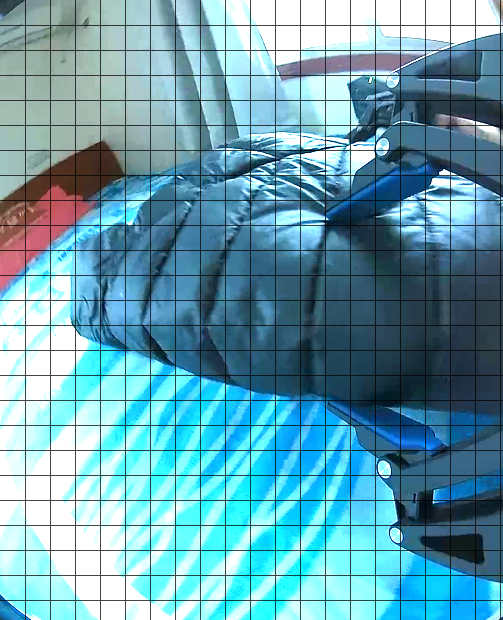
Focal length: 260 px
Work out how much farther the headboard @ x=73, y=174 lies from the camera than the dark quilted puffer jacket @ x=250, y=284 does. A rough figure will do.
Approximately 1.05 metres
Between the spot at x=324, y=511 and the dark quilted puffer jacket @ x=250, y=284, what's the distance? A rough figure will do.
Approximately 0.11 metres
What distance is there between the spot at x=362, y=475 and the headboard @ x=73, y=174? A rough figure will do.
Approximately 1.82 metres
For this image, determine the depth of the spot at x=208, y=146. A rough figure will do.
Approximately 0.93 metres
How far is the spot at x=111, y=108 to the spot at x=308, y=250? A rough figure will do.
Approximately 1.81 metres
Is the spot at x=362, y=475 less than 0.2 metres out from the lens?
Yes
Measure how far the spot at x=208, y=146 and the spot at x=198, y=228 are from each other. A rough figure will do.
Approximately 1.04 metres
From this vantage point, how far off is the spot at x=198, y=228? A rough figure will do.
Approximately 0.13 metres
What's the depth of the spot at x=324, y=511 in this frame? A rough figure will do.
Approximately 0.08 metres
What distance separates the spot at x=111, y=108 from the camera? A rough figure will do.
Approximately 1.07 metres
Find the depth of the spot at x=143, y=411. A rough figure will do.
Approximately 0.15 metres
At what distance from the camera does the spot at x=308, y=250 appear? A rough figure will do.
Approximately 0.10 metres
